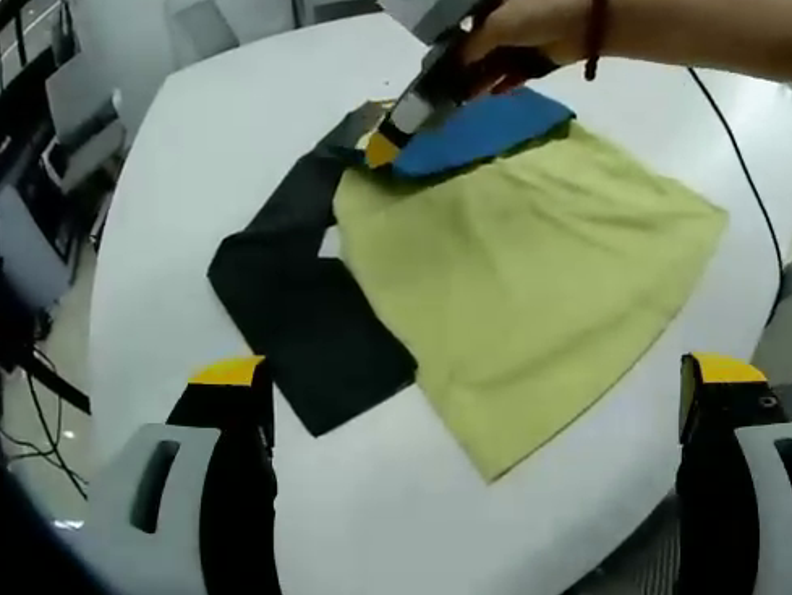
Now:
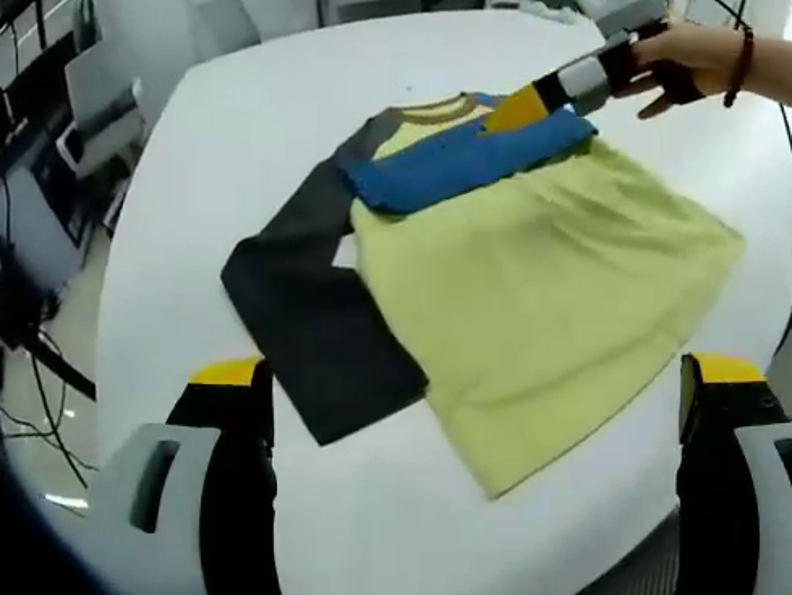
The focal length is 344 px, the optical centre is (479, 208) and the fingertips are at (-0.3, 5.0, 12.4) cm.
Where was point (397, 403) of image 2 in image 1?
[389, 389]
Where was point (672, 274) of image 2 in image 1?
[655, 251]
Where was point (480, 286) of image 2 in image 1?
[465, 269]
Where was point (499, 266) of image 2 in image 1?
[483, 249]
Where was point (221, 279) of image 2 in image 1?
[208, 278]
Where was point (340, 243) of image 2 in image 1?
[325, 235]
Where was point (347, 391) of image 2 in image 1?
[339, 381]
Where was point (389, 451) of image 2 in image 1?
[384, 439]
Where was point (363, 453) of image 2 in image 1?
[358, 442]
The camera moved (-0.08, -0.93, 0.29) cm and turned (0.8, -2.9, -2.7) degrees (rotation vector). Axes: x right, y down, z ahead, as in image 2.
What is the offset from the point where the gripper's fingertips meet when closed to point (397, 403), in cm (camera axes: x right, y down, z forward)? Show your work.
In image 1: (389, 389)
Lens distortion: too large to triangulate
Estimated depth ≈ 18.9 cm
Right of the camera ≈ -5.2 cm
Down from the camera ≈ 12.4 cm
From the fingertips = (right, down, depth) - fingertips = (-5.2, 12.4, 18.9) - (-0.3, 5.0, 12.4) = (-4.9, 7.4, 6.5) cm
Between the fingers? no
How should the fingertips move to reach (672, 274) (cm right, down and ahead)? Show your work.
In image 1: (655, 251)
Lens distortion: too large to triangulate
Estimated depth ≈ 28.3 cm
Right of the camera ≈ 18.2 cm
Down from the camera ≈ 6.2 cm
From the fingertips = (right, down, depth) - fingertips = (18.2, 6.2, 28.3) - (-0.3, 5.0, 12.4) = (18.5, 1.2, 15.9) cm
Between the fingers? no
